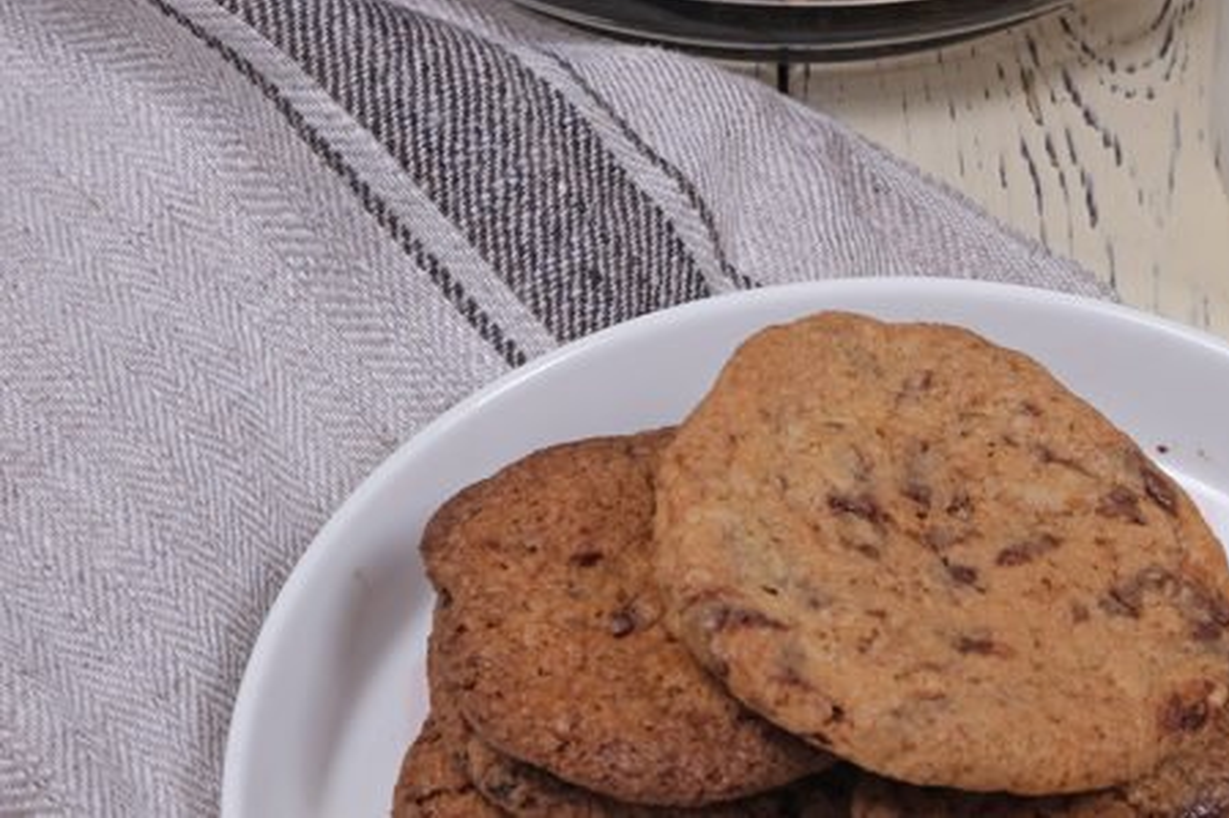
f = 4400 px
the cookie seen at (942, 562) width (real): 8.3 centimetres
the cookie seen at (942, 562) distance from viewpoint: 60.4 centimetres
